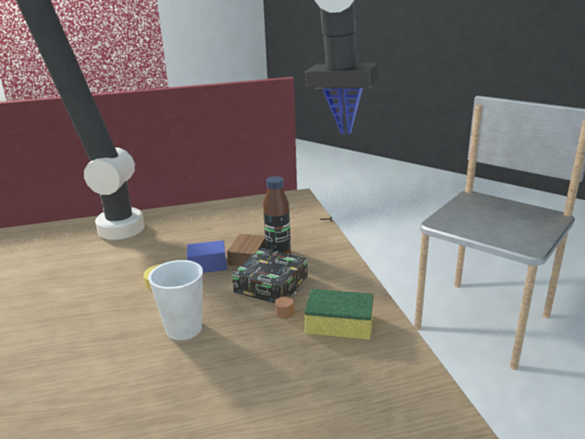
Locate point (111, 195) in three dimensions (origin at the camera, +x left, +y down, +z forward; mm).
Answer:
(356, -47, 1056)

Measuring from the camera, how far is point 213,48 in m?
3.891

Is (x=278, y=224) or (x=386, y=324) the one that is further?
(x=278, y=224)

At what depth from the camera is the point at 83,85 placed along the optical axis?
98.5 cm

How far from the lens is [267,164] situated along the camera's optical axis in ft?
4.651

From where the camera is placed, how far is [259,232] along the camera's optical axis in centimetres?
109.4

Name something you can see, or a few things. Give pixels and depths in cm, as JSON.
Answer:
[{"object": "cup", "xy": [179, 299], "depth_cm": 74.9}, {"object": "cylinder", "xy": [284, 307], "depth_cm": 81.8}]

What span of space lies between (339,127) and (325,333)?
0.382 metres

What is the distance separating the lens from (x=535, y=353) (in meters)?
1.990

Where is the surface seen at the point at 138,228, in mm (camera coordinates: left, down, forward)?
(314, 19, 1097)

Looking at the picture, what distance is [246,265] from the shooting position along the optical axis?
90.5cm

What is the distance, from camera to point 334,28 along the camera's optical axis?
0.864 m

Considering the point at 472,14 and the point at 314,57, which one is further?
the point at 314,57

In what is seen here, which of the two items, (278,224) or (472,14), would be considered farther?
(472,14)

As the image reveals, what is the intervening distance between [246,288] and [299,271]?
93mm

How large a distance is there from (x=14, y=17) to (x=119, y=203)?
1.433 meters

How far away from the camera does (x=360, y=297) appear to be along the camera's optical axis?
80.3 centimetres

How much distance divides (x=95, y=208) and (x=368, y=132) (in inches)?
114.13
